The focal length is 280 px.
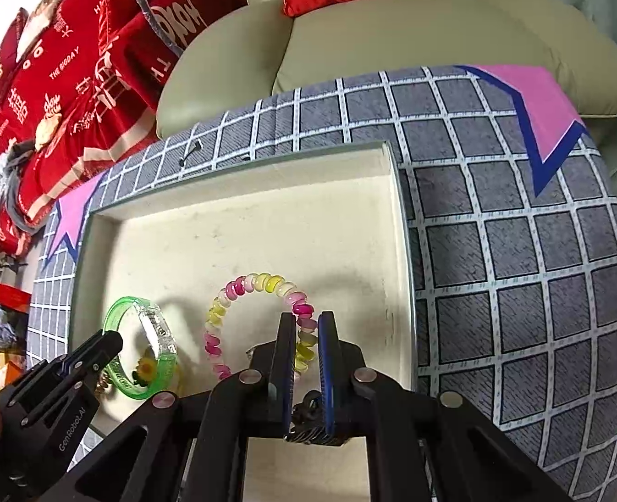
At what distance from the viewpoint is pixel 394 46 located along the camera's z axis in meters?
0.345

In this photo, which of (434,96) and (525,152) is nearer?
(525,152)

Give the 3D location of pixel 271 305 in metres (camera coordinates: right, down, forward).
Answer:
(-0.022, 0.033, 0.168)

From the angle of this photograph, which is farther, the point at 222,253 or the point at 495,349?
the point at 222,253

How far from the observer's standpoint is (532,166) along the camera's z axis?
143 mm

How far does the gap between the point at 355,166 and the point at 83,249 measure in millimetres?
263

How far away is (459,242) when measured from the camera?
0.486 ft

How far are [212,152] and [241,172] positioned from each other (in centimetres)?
8.1

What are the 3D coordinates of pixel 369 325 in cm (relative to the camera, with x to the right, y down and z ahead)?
(3.3, 4.0, 14.8)

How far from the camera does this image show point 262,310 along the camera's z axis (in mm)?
169

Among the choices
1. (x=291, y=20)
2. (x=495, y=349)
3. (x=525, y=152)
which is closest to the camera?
(x=495, y=349)

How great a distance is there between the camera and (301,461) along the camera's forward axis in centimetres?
13.3

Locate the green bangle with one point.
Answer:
(129, 305)

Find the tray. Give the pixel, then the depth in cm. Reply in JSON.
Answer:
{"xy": [239, 222], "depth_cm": 19.4}

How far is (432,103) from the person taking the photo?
0.180 meters

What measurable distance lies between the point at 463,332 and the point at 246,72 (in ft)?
1.505

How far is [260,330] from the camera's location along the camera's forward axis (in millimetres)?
165

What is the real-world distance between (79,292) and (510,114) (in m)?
0.409

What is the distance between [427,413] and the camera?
65 mm
